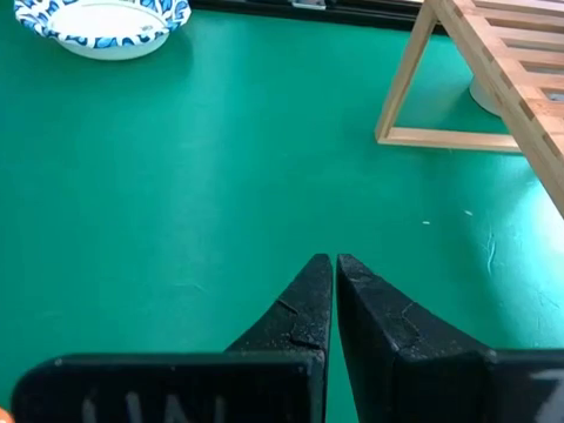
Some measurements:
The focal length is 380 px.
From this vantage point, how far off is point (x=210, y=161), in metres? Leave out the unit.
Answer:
0.376
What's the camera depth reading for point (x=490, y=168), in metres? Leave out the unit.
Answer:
0.417
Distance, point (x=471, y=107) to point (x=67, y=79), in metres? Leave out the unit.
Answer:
0.492
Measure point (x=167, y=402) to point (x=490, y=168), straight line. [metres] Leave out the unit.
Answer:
0.459
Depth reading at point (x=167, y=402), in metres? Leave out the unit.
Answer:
0.036
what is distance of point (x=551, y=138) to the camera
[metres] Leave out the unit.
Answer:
0.177
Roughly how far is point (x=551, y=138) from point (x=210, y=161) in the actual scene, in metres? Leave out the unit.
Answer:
0.282
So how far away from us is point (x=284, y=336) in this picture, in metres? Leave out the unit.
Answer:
0.062
